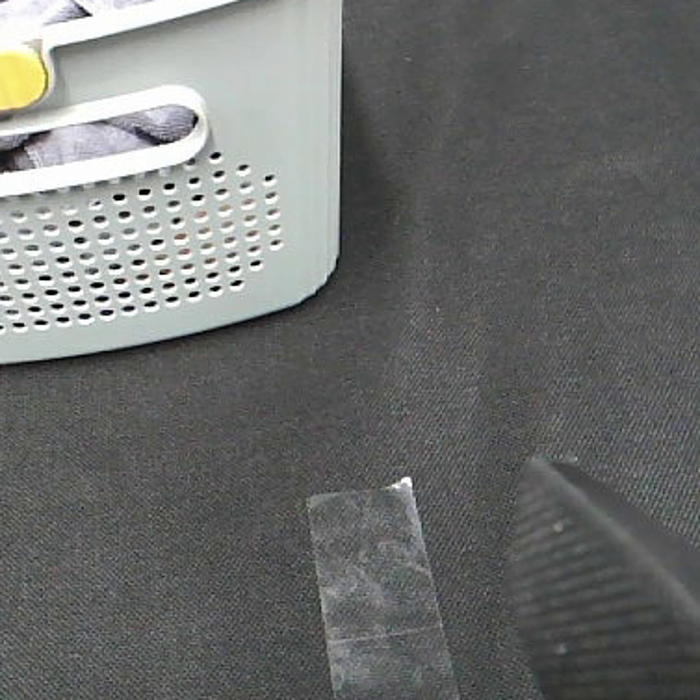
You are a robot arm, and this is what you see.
Relative to where the hand is now, is the grey perforated plastic basket at pixel (x=104, y=255) left or right? With respect to the fingers, the grey perforated plastic basket at pixel (x=104, y=255) is located on the left.
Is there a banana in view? No
